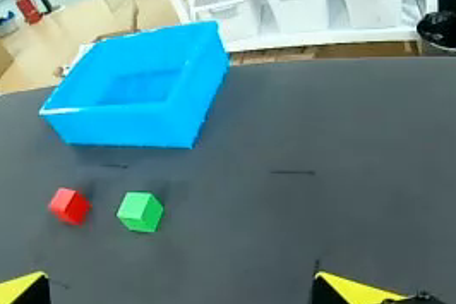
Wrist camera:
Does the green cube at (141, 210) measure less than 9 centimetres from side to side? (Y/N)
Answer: Y
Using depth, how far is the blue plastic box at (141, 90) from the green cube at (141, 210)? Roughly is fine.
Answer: My estimate is 25 centimetres.
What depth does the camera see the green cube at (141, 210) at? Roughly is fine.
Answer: That's 34 centimetres.
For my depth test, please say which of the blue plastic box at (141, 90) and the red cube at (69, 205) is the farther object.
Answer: The blue plastic box sits farther back.
